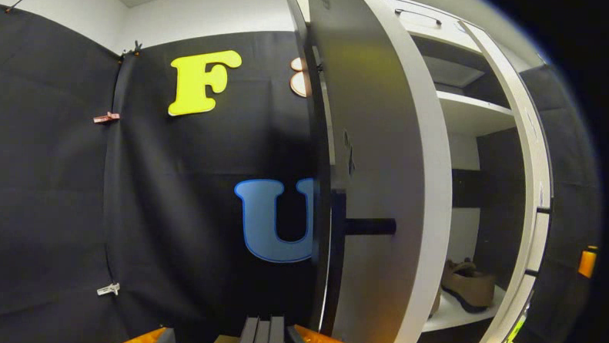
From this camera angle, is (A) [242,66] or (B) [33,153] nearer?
(B) [33,153]

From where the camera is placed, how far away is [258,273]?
0.811 metres

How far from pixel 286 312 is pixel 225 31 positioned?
4.585 ft

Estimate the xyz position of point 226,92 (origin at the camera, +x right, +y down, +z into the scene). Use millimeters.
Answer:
(-273, -356, 875)

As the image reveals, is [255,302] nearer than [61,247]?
No

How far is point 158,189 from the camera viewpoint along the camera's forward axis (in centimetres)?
77.3

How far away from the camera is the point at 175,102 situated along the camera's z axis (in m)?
0.843

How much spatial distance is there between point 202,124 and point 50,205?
0.618 metres

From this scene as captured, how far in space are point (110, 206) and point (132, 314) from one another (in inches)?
19.67

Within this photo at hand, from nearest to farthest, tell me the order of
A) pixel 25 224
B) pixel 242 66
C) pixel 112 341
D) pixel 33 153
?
pixel 25 224
pixel 33 153
pixel 112 341
pixel 242 66

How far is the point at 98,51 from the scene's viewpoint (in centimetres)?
65.6

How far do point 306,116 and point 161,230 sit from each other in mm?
722

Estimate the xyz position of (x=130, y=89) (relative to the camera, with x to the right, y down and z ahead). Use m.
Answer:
(-0.687, -0.443, 0.811)

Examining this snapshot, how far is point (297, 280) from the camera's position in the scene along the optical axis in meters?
0.827

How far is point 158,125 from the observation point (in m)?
0.818

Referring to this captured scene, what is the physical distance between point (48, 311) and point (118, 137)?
29.64 inches

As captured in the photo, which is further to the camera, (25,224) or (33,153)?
(33,153)

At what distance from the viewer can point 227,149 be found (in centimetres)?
84.6

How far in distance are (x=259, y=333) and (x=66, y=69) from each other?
114.3 cm

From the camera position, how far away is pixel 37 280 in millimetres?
286

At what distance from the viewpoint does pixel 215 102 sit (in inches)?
34.01

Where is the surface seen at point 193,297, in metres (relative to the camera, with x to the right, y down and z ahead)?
(-0.402, 0.547, 0.751)

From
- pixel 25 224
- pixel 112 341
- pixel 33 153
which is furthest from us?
pixel 112 341
